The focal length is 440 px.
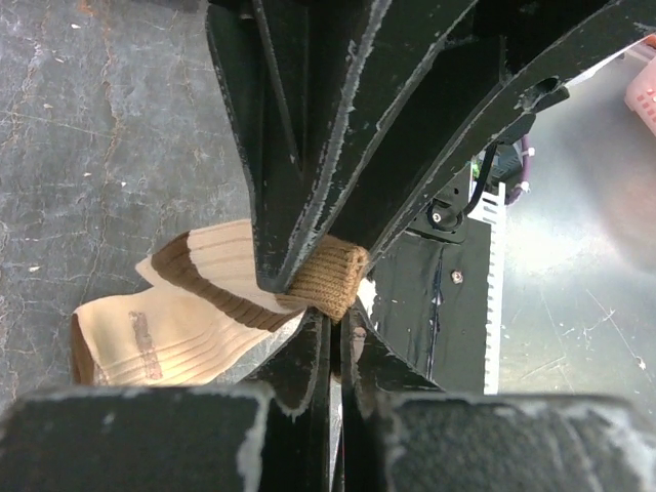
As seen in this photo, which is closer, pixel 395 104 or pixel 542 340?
pixel 395 104

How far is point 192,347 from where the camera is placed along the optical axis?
0.946 feet

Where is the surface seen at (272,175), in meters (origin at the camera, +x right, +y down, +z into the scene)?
(-0.014, -0.018, 0.114)

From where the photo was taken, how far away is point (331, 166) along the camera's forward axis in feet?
0.31

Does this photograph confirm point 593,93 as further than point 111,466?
Yes

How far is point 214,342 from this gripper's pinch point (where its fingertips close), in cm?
16.7

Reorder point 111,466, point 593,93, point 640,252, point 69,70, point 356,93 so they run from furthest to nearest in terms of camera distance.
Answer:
point 593,93 → point 640,252 → point 69,70 → point 356,93 → point 111,466

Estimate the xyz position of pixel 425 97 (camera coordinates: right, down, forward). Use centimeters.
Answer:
(2.5, -3.7, 11.1)

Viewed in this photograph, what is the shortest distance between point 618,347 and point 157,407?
1.655 feet

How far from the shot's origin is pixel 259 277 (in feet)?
0.40

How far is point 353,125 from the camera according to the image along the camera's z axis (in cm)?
8.7

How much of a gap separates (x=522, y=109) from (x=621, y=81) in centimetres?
58.9

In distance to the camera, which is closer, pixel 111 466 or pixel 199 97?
pixel 111 466

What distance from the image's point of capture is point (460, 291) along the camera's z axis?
384 millimetres

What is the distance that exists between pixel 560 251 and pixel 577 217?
0.05m

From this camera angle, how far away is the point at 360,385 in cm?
7.4

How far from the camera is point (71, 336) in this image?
0.927 feet

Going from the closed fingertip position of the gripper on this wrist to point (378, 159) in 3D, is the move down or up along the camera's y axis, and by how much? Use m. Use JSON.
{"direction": "up", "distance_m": 0.043}

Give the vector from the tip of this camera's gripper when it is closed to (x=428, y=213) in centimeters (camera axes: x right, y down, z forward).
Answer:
(8.6, -4.7, 23.8)

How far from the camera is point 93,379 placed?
27.0 cm

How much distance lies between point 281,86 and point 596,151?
52.3 centimetres

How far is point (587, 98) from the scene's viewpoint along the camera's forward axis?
52.4 centimetres

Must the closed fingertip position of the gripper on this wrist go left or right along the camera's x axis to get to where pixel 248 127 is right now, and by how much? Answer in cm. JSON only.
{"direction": "left", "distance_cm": 2.4}

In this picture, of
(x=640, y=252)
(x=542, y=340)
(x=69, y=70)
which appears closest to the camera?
(x=69, y=70)

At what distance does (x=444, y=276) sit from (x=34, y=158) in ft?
1.06

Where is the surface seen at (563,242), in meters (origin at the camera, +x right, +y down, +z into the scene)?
(0.241, -0.004, 0.444)

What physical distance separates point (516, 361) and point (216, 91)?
0.34 meters
